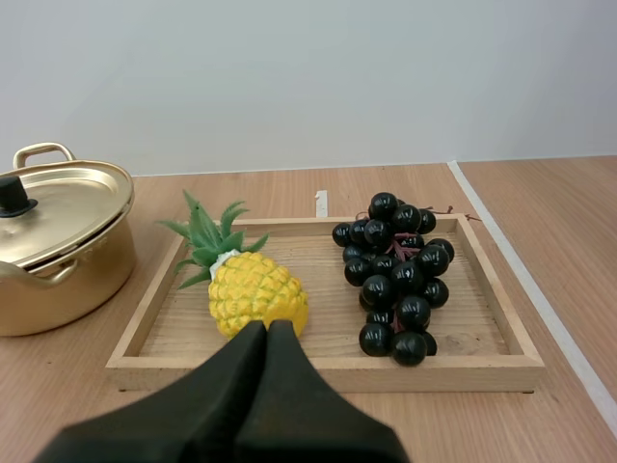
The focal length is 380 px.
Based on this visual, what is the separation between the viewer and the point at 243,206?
41.9cm

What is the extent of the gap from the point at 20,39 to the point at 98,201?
0.245 meters

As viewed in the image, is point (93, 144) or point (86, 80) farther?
point (93, 144)

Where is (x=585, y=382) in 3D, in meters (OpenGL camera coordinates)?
(0.167, -0.090, -0.226)

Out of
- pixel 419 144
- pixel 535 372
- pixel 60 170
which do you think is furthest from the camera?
pixel 419 144

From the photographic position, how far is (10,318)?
0.859 feet

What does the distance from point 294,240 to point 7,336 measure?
235 millimetres

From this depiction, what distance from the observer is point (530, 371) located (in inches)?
8.45

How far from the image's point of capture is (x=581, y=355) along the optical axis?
9.50 inches

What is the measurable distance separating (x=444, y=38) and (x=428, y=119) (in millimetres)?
87

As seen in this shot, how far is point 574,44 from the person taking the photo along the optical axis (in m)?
0.388

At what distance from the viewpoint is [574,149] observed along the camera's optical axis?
0.457m

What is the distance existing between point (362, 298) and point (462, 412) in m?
0.091

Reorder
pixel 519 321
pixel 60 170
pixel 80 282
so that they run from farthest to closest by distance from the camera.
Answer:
pixel 60 170 > pixel 80 282 > pixel 519 321

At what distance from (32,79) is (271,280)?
1.351 feet

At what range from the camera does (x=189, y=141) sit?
1.528 ft

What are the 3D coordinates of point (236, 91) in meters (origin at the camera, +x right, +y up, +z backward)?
(-0.085, 0.164, -0.427)

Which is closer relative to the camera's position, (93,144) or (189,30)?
(189,30)

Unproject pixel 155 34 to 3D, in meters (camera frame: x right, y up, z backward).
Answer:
(-0.165, 0.212, -0.393)

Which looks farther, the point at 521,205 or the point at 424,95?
the point at 424,95

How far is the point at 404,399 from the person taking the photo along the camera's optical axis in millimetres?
224

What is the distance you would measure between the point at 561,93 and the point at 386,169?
210mm

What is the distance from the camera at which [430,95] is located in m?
0.424
